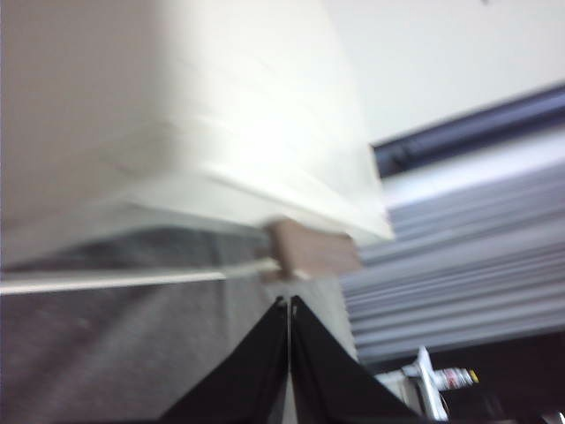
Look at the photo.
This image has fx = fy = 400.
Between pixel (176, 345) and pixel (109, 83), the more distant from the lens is pixel (176, 345).
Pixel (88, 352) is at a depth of 28.3 centimetres.
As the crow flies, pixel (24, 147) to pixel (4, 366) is 17.9 centimetres.
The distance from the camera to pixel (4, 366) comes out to 22.9 centimetres.
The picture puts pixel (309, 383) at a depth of 7.7 centimetres.
